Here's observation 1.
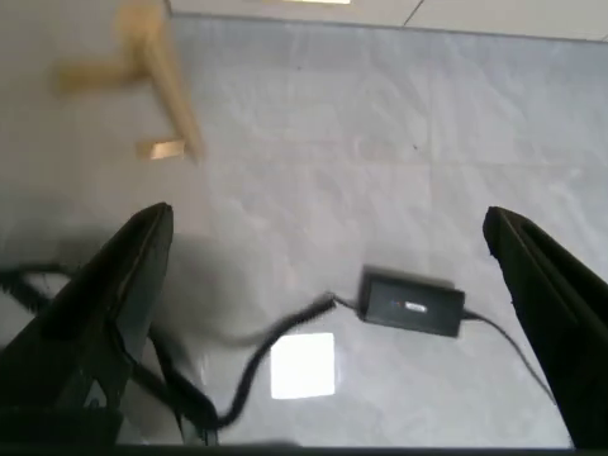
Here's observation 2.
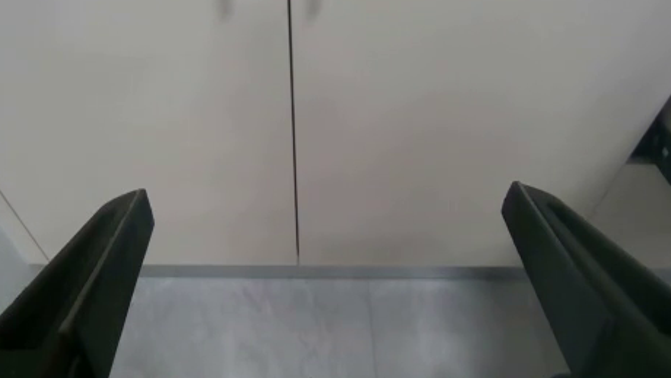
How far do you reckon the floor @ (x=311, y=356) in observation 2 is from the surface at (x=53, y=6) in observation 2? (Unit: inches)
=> Straight line: 22.6 in.
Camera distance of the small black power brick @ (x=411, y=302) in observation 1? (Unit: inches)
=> That's 31.9 in.
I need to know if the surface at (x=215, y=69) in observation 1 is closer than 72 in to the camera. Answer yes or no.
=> Yes
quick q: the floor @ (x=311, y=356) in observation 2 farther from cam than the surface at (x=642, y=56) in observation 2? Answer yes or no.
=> Yes
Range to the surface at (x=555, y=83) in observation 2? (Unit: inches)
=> 20.4 in.
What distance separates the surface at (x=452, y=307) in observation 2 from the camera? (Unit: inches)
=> The camera is 31.9 in from the surface at (x=452, y=307) in observation 2.
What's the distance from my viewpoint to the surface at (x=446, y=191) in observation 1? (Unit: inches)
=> I'd say 34.1 in.
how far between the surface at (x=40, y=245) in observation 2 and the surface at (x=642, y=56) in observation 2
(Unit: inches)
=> They're about 31.1 in apart.
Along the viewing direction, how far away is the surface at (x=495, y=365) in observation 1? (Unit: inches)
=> About 34.3 in.
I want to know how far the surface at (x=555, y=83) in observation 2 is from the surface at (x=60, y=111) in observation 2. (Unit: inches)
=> About 20.9 in apart.
